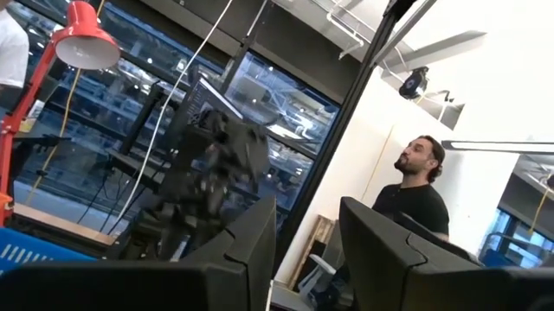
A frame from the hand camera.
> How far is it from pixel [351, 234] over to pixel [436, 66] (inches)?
In the real scene, pixel [351, 234] and pixel [436, 66] are separated by 131 inches, point to point.
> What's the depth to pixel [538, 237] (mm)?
The distance from the camera to pixel [538, 237] is 3434 millimetres.
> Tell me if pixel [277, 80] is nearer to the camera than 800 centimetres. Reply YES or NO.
YES
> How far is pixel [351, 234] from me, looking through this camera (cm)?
From the viewpoint of this photo, pixel [351, 234] is 9 centimetres away.
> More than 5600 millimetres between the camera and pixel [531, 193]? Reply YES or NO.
NO
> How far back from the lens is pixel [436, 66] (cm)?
From the lens, pixel [436, 66] is about 285 centimetres away.
